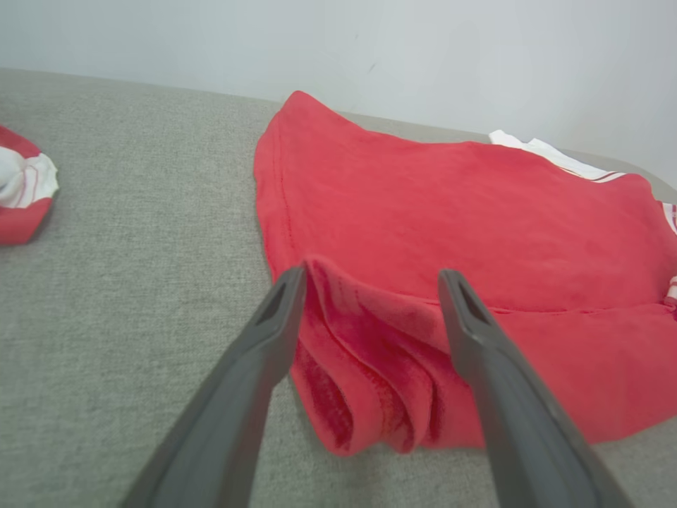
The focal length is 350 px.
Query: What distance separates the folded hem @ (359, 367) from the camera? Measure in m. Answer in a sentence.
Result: The folded hem @ (359, 367) appears at a camera distance of 0.135 meters.
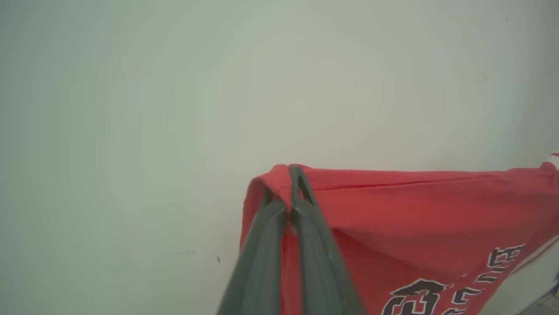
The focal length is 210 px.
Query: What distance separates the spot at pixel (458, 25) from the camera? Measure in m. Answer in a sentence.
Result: The spot at pixel (458, 25) appears at a camera distance of 0.355 meters.
